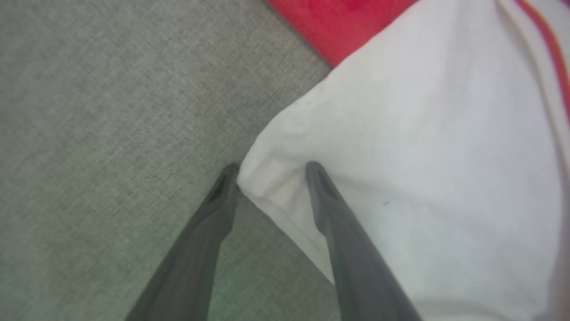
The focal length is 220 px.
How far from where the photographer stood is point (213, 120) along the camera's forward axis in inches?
3.66

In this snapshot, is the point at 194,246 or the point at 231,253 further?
the point at 231,253

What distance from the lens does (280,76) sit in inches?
3.67

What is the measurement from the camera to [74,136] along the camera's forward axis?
3.59 inches

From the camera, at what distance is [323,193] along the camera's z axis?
0.085 m

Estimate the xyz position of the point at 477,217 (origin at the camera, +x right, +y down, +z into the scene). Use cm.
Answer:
(8.9, 3.0, 9.8)

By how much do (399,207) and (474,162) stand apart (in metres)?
0.041

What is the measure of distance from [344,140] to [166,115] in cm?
7.7

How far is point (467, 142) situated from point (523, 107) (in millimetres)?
32

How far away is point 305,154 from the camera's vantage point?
96mm

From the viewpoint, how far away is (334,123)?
3.73 inches

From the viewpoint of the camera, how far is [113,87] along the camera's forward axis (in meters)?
0.091

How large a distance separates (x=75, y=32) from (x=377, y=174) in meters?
0.145

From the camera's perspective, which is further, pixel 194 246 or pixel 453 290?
pixel 453 290

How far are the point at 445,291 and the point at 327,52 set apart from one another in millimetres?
122

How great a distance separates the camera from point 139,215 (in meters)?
0.094

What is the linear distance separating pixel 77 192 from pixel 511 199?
19.7cm

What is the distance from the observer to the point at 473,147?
0.097 metres

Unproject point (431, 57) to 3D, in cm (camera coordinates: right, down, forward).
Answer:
(6.2, -4.1, 9.1)

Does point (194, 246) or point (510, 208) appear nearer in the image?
point (194, 246)

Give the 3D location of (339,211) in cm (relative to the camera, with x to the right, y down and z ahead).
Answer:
(1.9, 2.0, 7.7)
